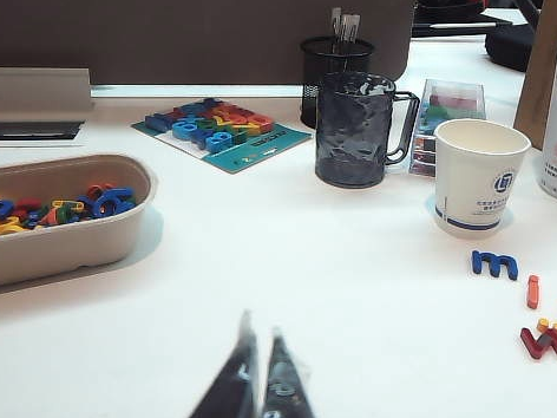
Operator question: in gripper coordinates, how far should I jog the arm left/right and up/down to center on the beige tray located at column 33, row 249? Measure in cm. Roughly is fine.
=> left: 18 cm / down: 17 cm
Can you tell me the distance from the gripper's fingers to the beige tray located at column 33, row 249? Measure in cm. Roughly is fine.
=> 32 cm
